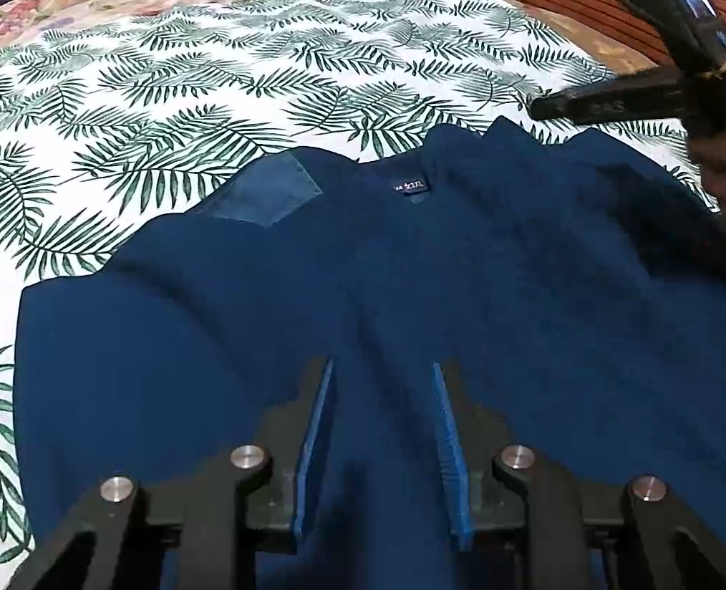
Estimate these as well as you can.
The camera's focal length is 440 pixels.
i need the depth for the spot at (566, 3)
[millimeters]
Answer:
Approximately 810 mm.
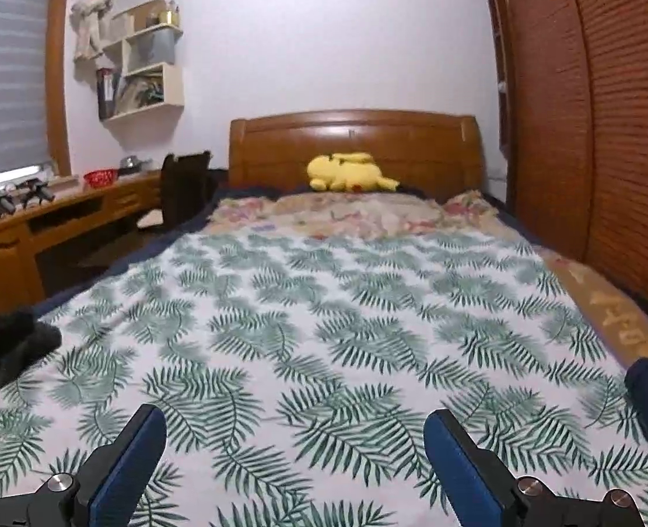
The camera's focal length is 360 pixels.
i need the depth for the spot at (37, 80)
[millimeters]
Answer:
Approximately 1377 mm.
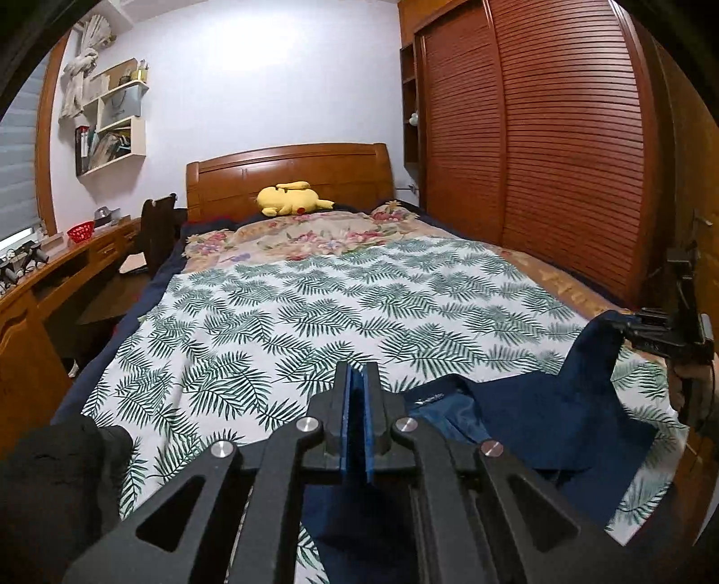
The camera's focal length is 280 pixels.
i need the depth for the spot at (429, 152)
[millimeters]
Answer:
Approximately 1558 mm.
